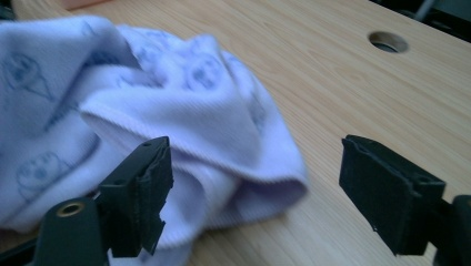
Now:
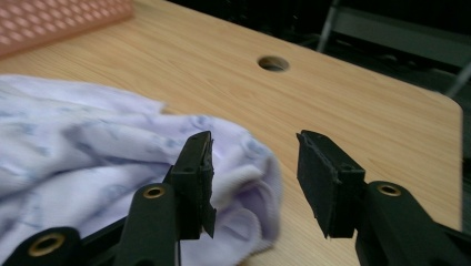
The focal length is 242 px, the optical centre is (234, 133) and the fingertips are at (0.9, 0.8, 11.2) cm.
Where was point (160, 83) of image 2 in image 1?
[256, 48]
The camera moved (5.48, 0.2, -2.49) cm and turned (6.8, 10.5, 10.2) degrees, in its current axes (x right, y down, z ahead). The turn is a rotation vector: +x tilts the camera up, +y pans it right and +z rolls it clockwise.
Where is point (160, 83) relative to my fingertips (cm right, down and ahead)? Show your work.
Same point in image 1: (256, 48)
Lens distortion: small
Corrected for the turn = (256, 48) rotated by (-6.8, -10.5, -10.2) degrees = (199, 80)
Shift in x = 199 - 160 = 39 px
Pixels from centre = 199 - 234 = -35 px
Depth = (focal length · move right - pixels from centre · move ahead) / shift = (242 · 5.48 - (-35) · (-2.49)) / 39 = (1326.16 - 87.15) / 39 = 1239.01 / 39 = 31.8 cm
Right of the camera = (x - centre x) · depth / focal length = (160 - 234) · 31.8 / 242 = -9.7 cm
Down from the camera = (y - centre y) · depth / focal length = (83 - 133) · 31.8 / 242 = -6.6 cm
Offset = (right, down, depth) - fingertips = (-9.7, -6.6, 31.8) - (0.9, 0.8, 11.2) = (-10.6, -7.4, 20.6) cm
Between the fingers? no
